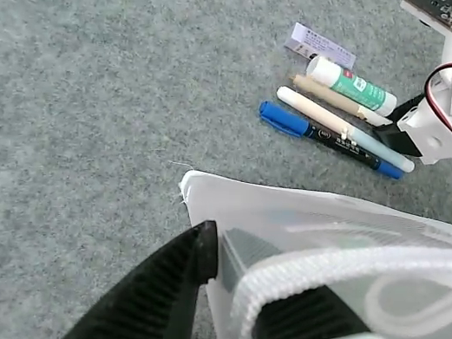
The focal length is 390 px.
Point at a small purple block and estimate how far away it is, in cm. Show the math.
Location: (319, 45)
Edges: (291, 34), (351, 67)
Apparent size = √((351 − 291)² + (67 − 34)²) = 68 px
True size ≈ 5.7 cm
Distance = focal length × true size / apparent size = 390 × 5.7 / 68 = 32.7 cm
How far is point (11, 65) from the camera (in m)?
0.240
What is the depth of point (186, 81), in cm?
27.5
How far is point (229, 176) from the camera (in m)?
0.280
